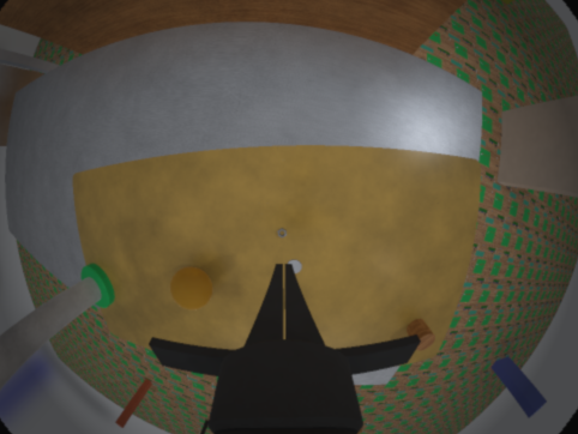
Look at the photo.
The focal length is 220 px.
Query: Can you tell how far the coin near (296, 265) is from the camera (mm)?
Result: 261 mm
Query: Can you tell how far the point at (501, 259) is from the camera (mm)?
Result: 1163 mm
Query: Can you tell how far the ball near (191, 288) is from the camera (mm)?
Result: 224 mm
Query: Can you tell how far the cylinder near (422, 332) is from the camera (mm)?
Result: 241 mm
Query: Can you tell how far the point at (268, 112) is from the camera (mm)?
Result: 229 mm
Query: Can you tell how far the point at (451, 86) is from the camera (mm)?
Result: 204 mm
